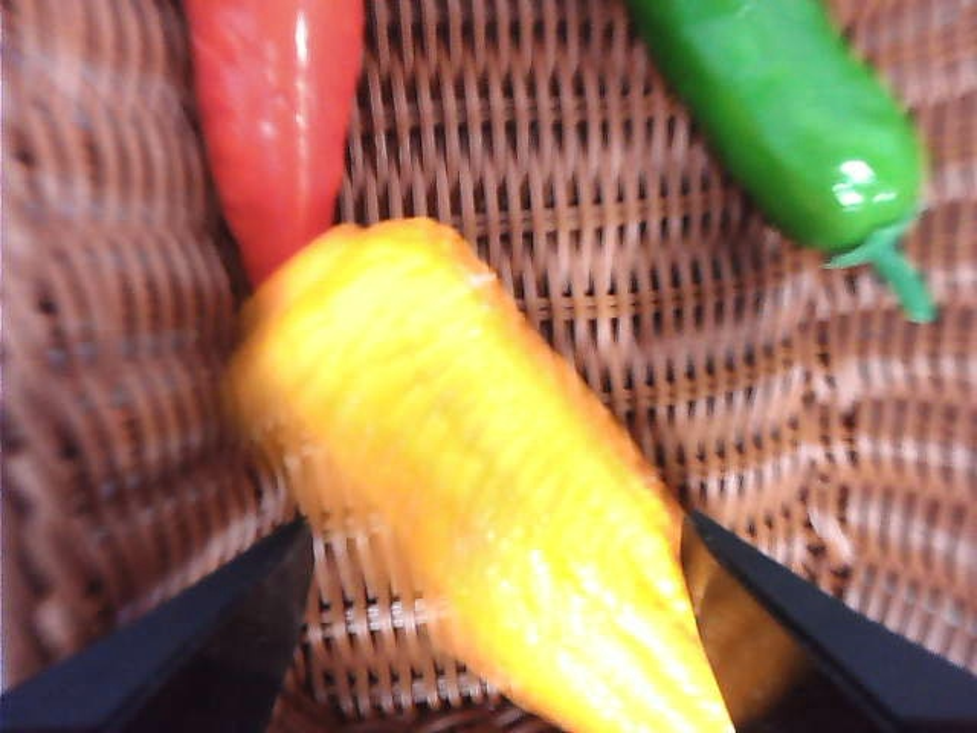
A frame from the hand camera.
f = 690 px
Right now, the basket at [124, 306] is 7.3 cm from the gripper tips.
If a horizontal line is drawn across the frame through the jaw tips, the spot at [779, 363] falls above it.
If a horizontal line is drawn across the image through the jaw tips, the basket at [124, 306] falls above it.
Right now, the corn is 1.0 cm from the gripper tips.
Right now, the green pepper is 10.0 cm from the gripper tips.
